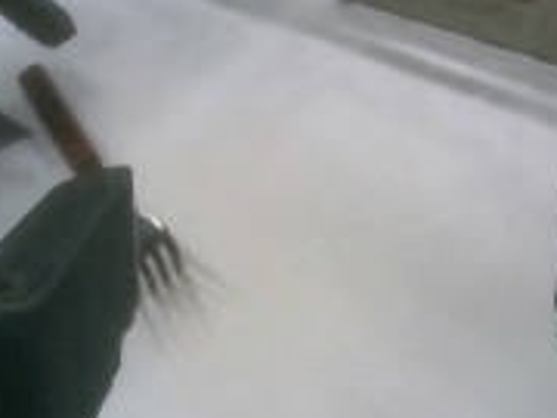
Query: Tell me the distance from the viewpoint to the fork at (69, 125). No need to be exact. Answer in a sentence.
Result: That's 0.33 m.
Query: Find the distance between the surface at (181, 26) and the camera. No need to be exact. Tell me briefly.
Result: Roughly 0.35 m from the viewpoint.
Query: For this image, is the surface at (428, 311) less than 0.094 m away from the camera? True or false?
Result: false
